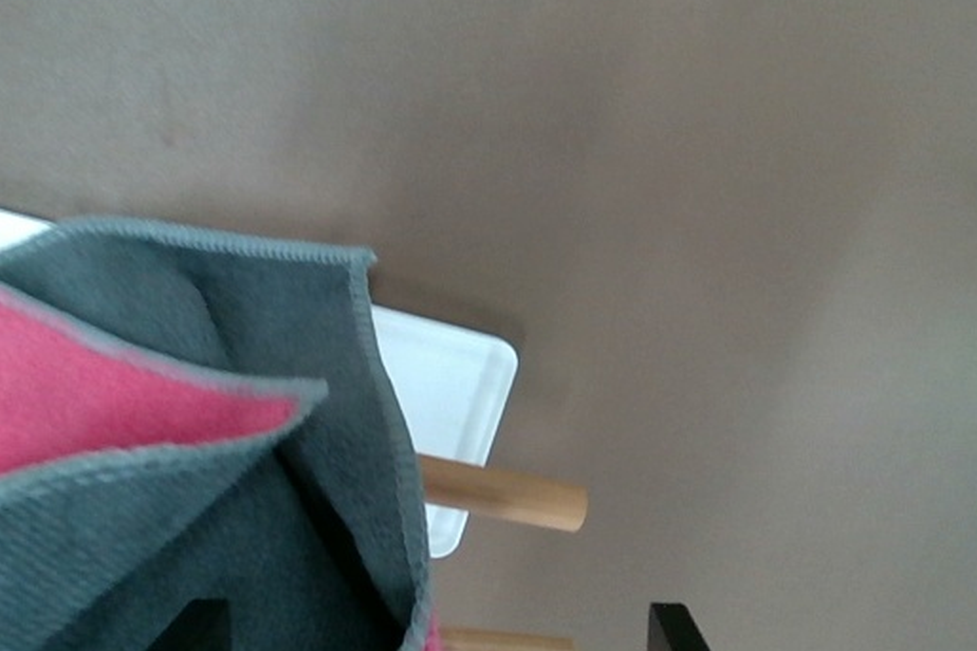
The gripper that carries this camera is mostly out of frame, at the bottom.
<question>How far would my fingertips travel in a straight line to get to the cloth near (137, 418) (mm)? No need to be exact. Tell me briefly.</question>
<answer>My estimate: 81 mm.</answer>
